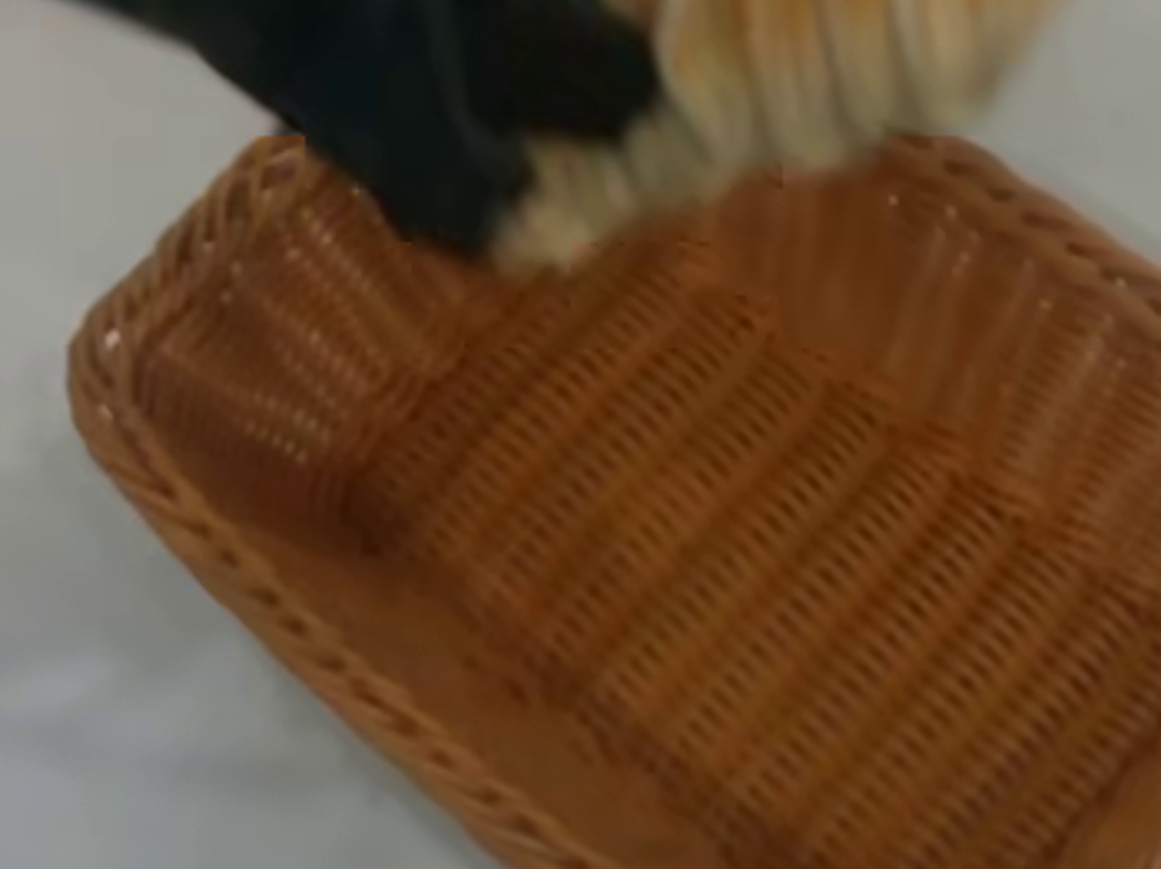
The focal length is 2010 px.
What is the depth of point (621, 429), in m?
0.569
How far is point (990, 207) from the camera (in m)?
0.502
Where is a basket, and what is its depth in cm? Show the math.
Location: (811, 621)
Opposite edges: (490, 848), (992, 159)
Span in the image = sqrt((992 - 490)^2 + (848 - 159)^2) = 852 px
Physical span ≈ 21.4 cm
Depth = focal length * physical span / span in the image = 2010 * 21.4 / 852 = 50.5 cm
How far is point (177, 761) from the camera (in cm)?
56.1
